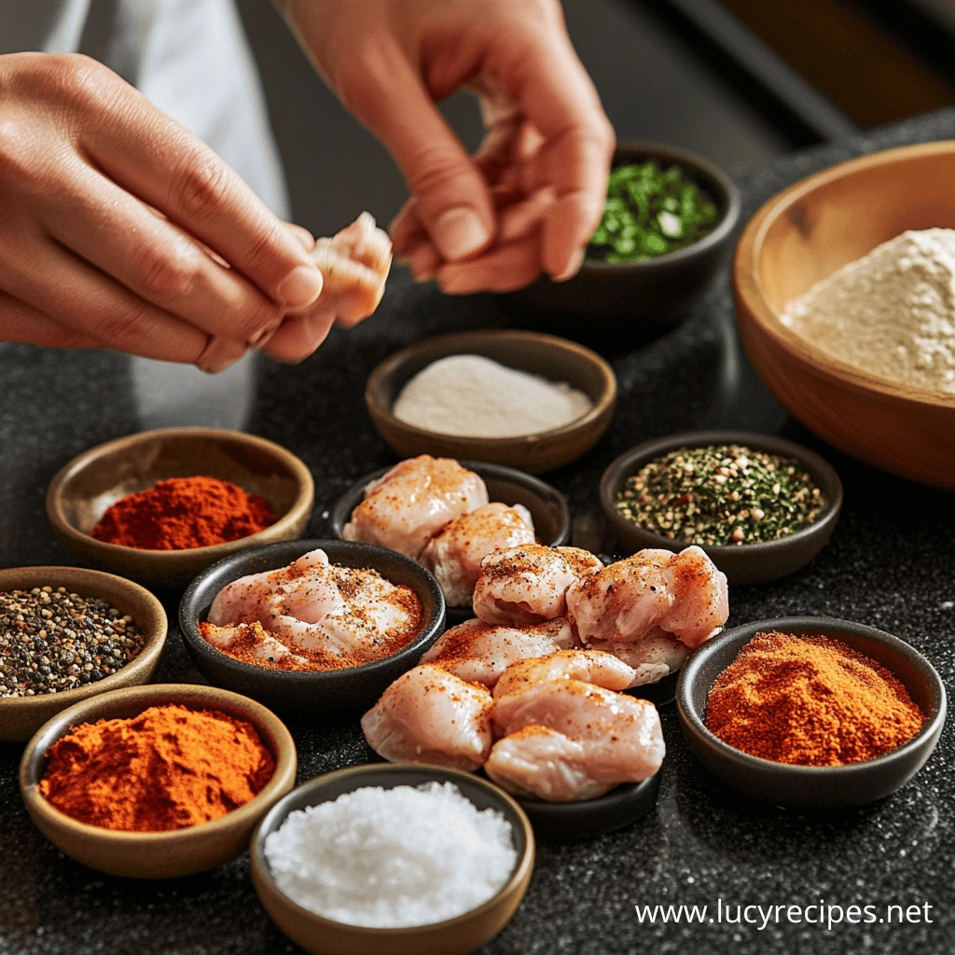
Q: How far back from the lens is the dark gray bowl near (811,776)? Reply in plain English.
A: Looks like 62.7 cm.
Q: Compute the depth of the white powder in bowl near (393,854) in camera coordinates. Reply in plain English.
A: It's about 59.3 cm away.
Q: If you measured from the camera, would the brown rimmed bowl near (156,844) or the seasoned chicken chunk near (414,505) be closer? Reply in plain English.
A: The brown rimmed bowl is the nearer one.
